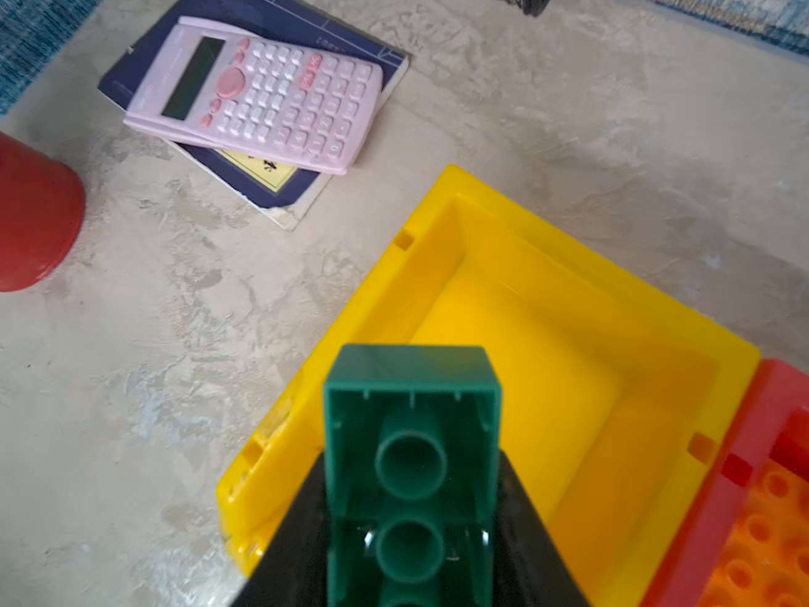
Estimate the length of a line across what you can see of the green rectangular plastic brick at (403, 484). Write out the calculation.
Real size ≈ 3.2 cm
Edge pixels: (326, 484), (496, 484)
Apparent size = 496 - 326 = 170 px
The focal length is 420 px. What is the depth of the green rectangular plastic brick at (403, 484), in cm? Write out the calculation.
Depth = focal length * real size / apparent size = 420 * 3.2 / 170 = 7.9 cm
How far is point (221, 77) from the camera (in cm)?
26.4
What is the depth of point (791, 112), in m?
0.227
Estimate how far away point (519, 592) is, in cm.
6.2
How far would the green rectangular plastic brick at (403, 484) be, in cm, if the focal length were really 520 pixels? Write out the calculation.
Depth = focal length * real size / apparent size = 520 * 3.2 / 170 = 9.8 cm
